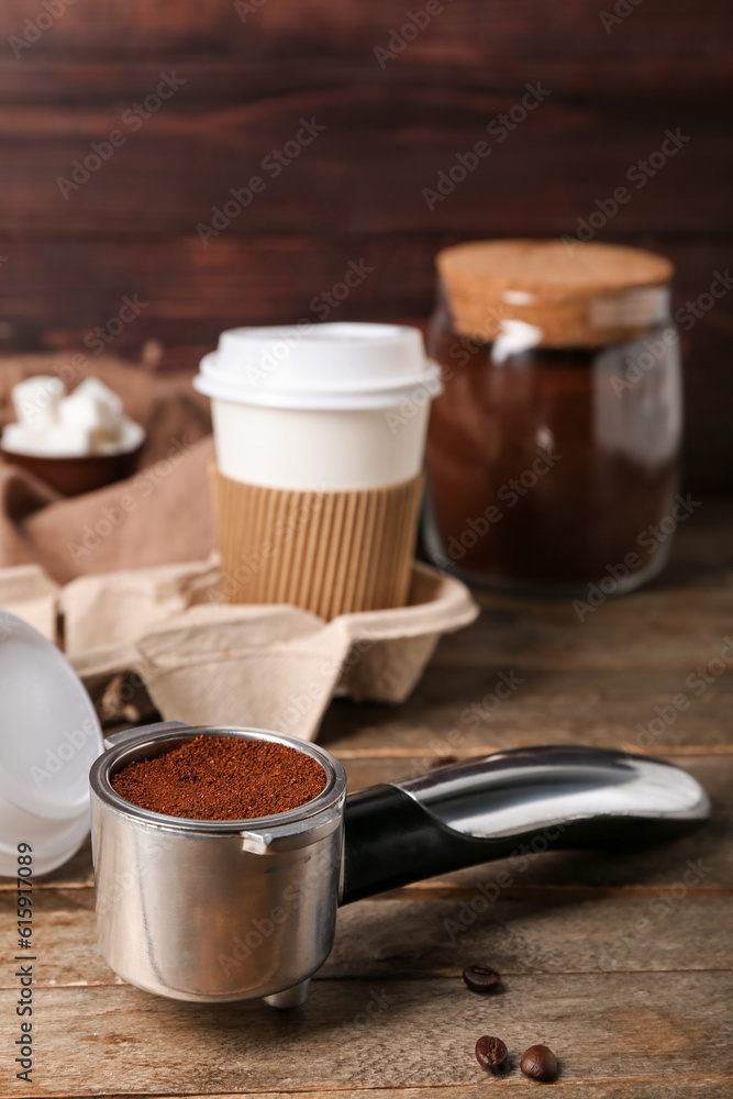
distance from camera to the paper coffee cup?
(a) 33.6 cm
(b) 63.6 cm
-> (b)
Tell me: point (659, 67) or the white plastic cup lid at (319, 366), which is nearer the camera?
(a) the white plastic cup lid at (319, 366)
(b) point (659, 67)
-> (a)
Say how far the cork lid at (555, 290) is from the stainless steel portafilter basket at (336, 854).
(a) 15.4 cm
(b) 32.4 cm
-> (b)
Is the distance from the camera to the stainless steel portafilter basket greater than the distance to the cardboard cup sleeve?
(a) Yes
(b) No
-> (b)
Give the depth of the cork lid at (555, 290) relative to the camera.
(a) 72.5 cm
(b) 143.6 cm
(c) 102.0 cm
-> (a)
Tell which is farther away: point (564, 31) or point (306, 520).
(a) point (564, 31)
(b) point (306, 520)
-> (a)
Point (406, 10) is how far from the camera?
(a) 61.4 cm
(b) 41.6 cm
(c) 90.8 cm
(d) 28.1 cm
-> (c)
